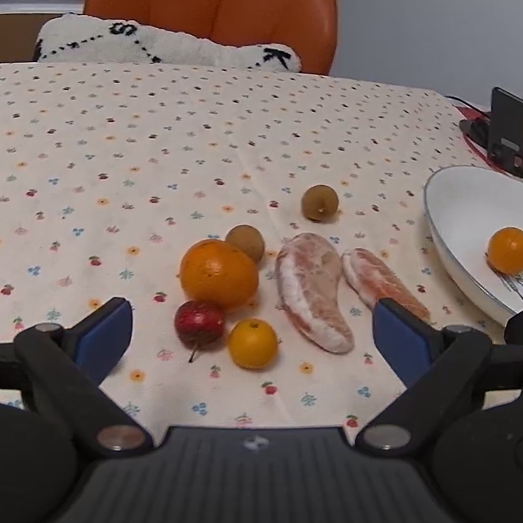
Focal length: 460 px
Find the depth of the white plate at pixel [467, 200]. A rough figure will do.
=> about 38 centimeters
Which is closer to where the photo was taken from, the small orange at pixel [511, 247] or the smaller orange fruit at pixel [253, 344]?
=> the smaller orange fruit
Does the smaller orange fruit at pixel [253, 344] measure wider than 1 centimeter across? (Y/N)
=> Y
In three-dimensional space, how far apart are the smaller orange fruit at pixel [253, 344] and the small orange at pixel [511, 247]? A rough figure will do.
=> about 22 centimeters
